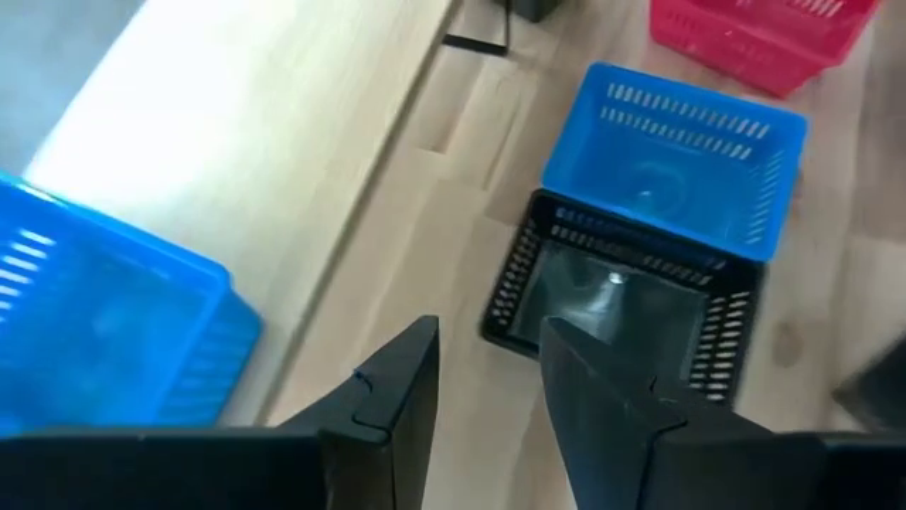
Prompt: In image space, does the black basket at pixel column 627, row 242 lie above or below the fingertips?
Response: above

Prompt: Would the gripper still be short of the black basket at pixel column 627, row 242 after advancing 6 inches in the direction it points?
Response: yes

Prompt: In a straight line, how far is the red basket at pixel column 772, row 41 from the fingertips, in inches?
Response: 14.5 inches

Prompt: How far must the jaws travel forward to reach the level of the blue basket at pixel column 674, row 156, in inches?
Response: 11.2 inches

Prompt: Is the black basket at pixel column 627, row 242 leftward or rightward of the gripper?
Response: right

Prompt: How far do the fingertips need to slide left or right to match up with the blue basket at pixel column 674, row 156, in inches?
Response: right: 6.6 inches

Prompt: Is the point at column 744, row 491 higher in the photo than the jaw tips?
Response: no

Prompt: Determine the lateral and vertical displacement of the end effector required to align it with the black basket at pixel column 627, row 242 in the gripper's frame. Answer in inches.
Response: right: 4.4 inches, down: 1.8 inches

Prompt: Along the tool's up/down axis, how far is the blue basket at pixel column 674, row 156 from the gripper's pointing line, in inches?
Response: up: 0.3 inches

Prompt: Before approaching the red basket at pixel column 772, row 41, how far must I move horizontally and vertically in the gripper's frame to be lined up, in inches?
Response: right: 8.8 inches, up: 3.6 inches

